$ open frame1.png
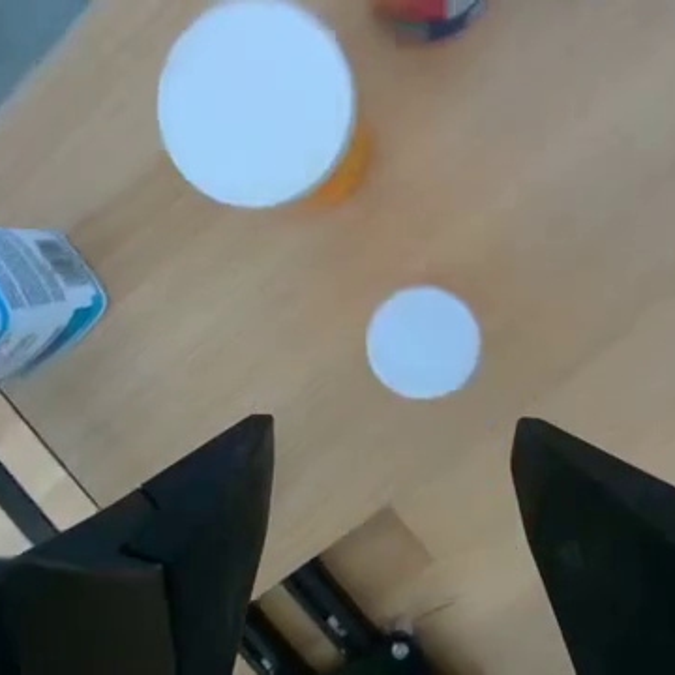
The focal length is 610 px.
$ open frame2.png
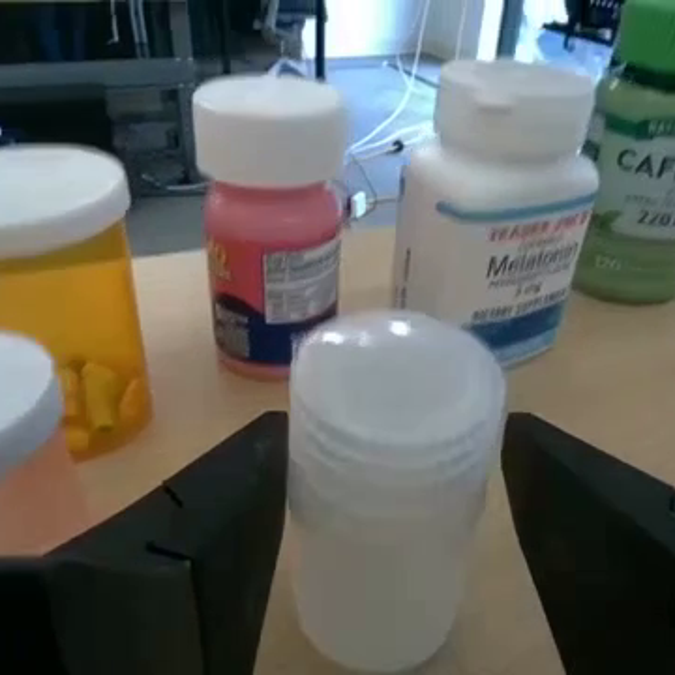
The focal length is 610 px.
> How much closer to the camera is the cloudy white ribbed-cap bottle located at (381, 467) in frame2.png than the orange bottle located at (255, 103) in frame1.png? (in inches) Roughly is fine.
1 inch.
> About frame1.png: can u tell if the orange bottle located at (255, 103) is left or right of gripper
Left.
